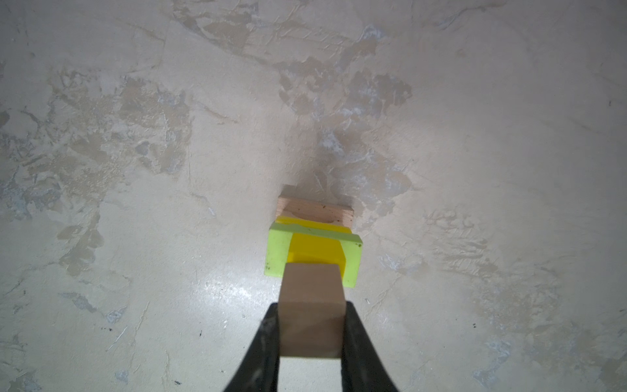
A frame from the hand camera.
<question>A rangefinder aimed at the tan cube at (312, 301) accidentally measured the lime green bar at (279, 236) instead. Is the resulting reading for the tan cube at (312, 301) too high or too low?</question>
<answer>too high</answer>
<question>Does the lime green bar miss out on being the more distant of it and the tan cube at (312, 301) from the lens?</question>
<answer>no</answer>
